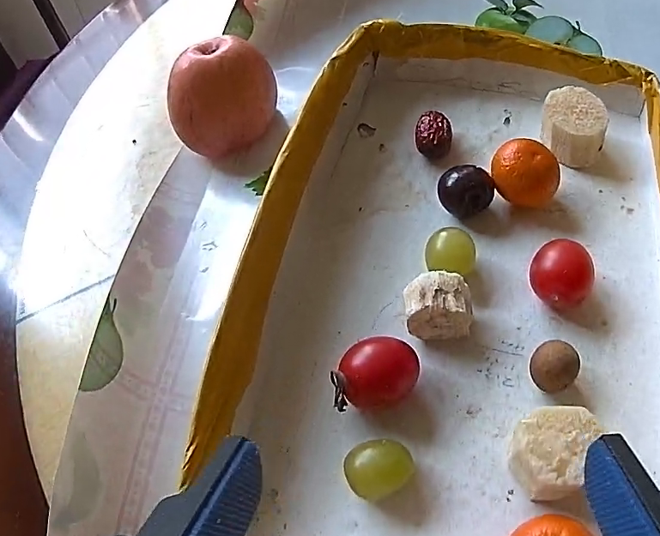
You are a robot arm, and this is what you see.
Tell me the distance from the viewpoint to the point at (601, 453). In centimetres, please. Digits only.
Answer: 9.7
Which lies at the greater depth: the point at (236, 21) or the point at (464, 375)?
Answer: point at (236, 21)
Say the depth of the point at (203, 276). In centimetres, please. Digits only.
Answer: 27.9
